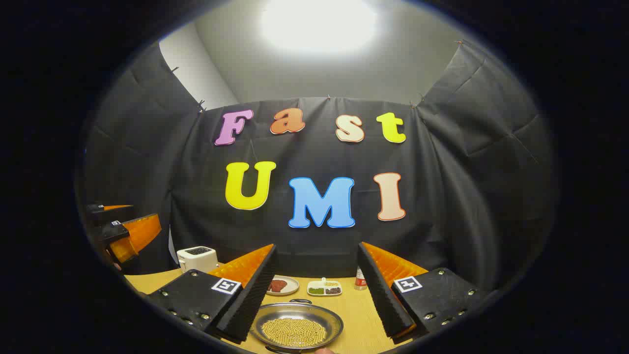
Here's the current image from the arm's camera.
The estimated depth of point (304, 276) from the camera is 70.6cm.
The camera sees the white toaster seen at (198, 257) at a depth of 46.7cm.
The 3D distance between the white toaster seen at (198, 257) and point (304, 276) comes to 54.8cm.
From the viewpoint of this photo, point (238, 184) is 87.4cm away.
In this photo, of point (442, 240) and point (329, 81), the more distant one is point (329, 81).
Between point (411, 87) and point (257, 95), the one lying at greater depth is point (257, 95).
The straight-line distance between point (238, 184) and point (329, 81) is 228.8cm.
